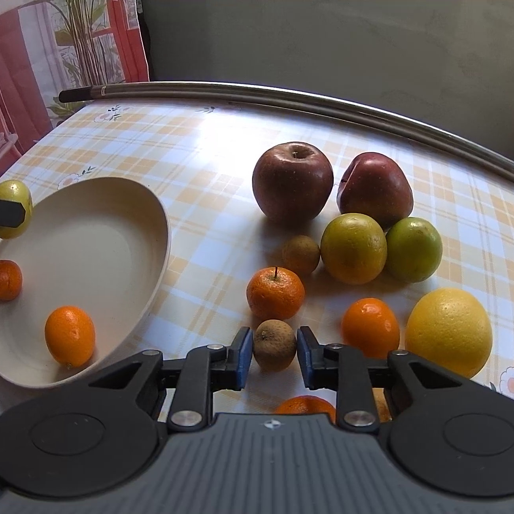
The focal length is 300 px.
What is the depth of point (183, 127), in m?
0.34
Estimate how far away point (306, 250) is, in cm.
19.4
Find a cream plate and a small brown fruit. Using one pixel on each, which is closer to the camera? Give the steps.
Cream plate: at (93, 248), depth ≈ 21.9 cm
Small brown fruit: at (273, 339), depth ≈ 13.2 cm
Depths: 13.2 < 21.9
Closer to the camera: small brown fruit
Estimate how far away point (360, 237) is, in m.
0.18
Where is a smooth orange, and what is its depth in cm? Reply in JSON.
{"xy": [369, 325], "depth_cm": 15.4}
